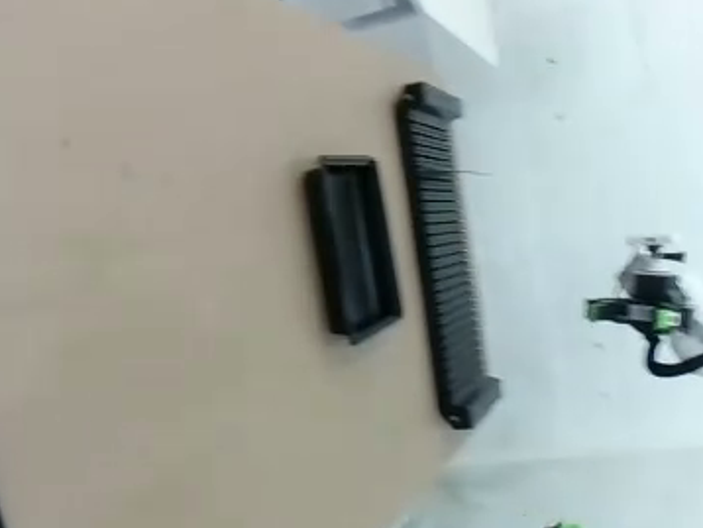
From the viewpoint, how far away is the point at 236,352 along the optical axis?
56.5 centimetres

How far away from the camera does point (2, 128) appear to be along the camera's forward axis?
38.3cm

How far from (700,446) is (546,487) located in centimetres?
49.6

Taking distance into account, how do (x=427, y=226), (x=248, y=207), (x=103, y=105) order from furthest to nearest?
(x=427, y=226) → (x=248, y=207) → (x=103, y=105)

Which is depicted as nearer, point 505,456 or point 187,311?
point 187,311

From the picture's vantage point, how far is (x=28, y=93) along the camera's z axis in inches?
15.89

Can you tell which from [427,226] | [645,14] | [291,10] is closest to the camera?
[291,10]

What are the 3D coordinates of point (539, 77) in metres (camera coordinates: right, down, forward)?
(0.564, -0.577, 2.073)

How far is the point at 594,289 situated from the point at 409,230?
4.112ft

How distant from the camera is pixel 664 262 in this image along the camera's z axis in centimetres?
93.1

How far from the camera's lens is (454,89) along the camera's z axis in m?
2.189

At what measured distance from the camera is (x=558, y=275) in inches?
81.32

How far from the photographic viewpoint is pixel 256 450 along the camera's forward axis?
570 millimetres

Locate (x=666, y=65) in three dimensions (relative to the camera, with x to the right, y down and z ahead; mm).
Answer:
(920, -604, 1912)

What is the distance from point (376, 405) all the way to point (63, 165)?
47.3 cm

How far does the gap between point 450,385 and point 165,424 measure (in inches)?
21.65

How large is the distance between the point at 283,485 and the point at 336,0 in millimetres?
1994

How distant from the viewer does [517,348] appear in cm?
212.6

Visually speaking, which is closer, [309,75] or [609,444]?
[309,75]

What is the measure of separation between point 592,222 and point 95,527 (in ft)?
6.108

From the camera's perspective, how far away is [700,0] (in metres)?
1.859

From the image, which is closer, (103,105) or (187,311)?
(103,105)

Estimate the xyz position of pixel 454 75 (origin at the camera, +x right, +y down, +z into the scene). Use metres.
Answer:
(0.321, -0.600, 2.186)
